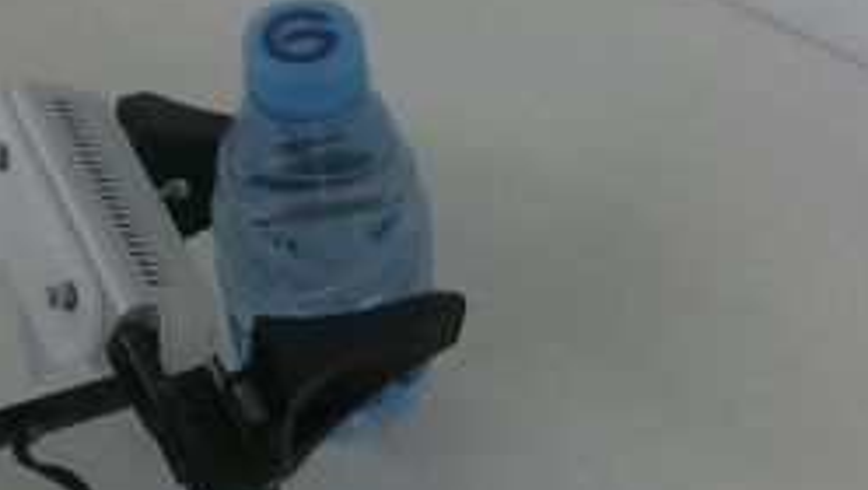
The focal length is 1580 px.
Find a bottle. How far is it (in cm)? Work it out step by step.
Position in the image: (316, 190)
Edge pixels: (216, 193), (400, 138)
Size in pixels = sqrt((400 - 216)**2 + (193 - 138)**2) = 192 px
Real size ~ 5.5 cm
Depth = focal length * real size / size in pixels = 1580 * 5.5 / 192 = 45.3 cm
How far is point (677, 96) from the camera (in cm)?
61.8
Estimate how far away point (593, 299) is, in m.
0.567
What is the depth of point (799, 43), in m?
0.633
